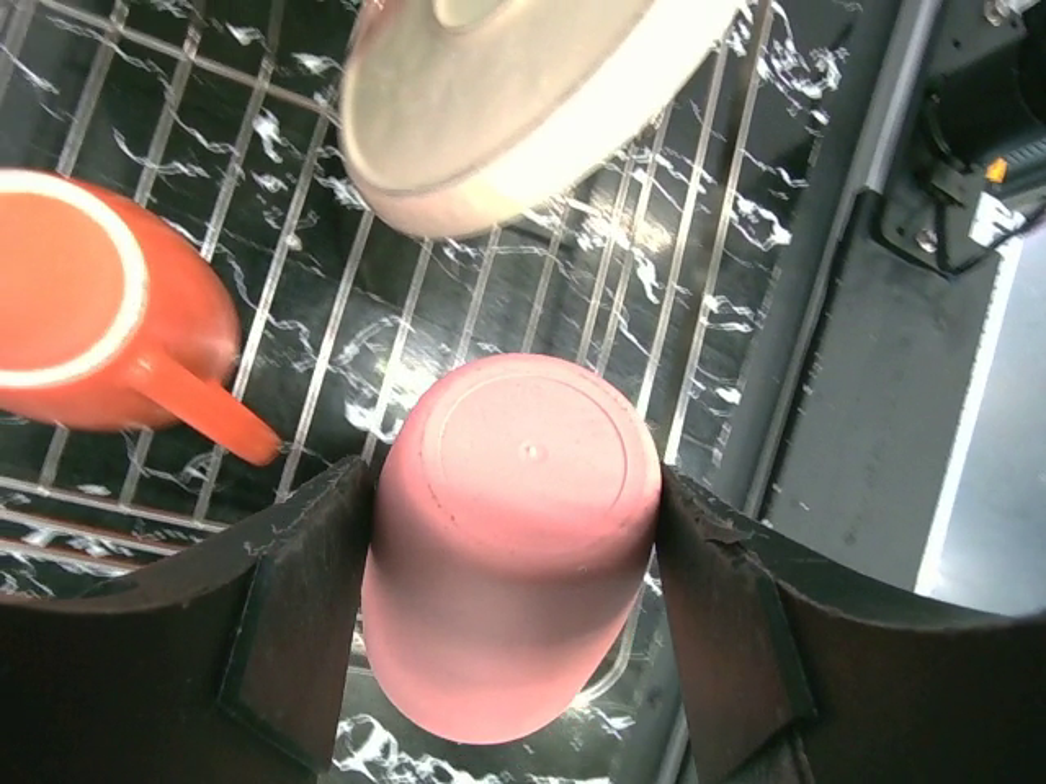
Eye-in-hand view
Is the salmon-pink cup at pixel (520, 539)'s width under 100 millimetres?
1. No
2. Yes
2.
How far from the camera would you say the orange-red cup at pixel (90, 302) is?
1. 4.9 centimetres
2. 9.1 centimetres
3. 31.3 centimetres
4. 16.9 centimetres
4.
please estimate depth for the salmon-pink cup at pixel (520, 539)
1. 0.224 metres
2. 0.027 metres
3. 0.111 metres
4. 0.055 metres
3.
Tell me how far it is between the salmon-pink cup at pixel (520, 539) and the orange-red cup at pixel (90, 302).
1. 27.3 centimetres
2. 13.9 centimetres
2.
